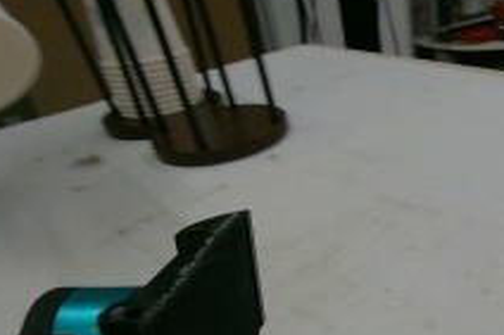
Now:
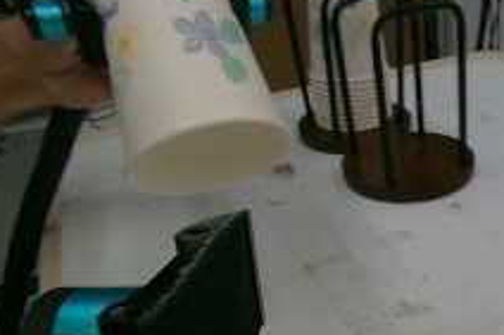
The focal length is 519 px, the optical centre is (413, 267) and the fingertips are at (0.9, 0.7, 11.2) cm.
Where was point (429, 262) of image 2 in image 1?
[249, 202]
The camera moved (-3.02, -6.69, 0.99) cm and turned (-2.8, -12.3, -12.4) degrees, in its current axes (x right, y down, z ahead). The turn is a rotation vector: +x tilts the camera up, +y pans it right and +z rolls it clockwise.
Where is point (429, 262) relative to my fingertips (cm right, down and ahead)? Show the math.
In image 1: (249, 202)
Lens distortion: small
With the camera's turn undone = (249, 202) rotated by (2.8, 12.3, 12.4) degrees = (383, 158)
Shift in y = 158 − 262 = -104 px
Pixels from centre = 158 − 267 = -109 px
Depth = (focal length × move down − pixels from centre × move ahead) ÷ shift = (519 × (-6.69) − (-109) × 0.99) ÷ (-104) = (-3472.11 − (-107.91)) ÷ (-104) = -3364.2 ÷ (-104) = 32.3 cm
Right of the camera = (x − centre x) × depth ÷ focal length = (429 − 413) × 32.3 ÷ 519 = 1.0 cm
Down from the camera = (y − centre y) × depth ÷ focal length = (262 − 267) × 32.3 ÷ 519 = -0.3 cm
Offset = (right, down, depth) − fingertips = (1.0, -0.3, 32.3) − (0.9, 0.7, 11.2) = (0.1, -1.0, 21.1) cm
Between the fingers? no
